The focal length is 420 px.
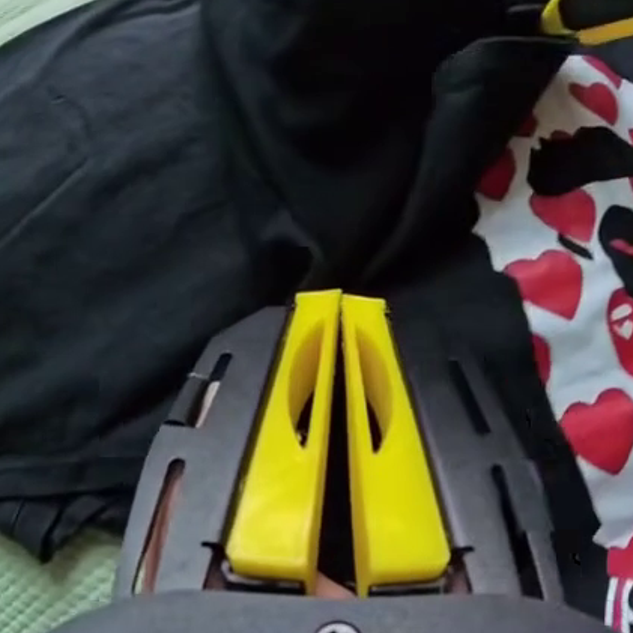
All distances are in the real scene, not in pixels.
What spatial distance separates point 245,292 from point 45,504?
5.71 inches

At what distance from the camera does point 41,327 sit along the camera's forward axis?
0.651 ft

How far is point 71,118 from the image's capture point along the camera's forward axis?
0.795 feet

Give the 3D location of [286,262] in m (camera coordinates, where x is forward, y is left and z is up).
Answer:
(0.203, 0.015, 0.026)

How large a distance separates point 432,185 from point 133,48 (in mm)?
243

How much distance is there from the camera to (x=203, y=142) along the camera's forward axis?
0.221 meters

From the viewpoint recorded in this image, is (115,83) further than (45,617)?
Yes

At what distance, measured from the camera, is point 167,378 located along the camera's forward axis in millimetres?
189

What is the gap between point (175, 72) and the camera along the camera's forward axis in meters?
0.248

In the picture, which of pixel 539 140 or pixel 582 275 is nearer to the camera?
pixel 582 275

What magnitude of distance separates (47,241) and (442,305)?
219 mm

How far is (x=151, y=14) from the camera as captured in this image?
282mm

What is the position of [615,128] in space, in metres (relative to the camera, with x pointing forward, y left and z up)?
(0.249, -0.222, 0.143)

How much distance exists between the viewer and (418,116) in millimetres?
240

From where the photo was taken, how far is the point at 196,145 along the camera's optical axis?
22.1 centimetres

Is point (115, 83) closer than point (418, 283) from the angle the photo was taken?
No

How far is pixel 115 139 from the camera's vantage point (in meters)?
0.232

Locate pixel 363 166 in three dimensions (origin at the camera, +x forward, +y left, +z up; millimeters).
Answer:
(231, -26, 86)

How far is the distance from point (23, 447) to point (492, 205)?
291mm

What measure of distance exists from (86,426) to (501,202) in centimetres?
25.8

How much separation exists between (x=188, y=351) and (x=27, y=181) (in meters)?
0.153
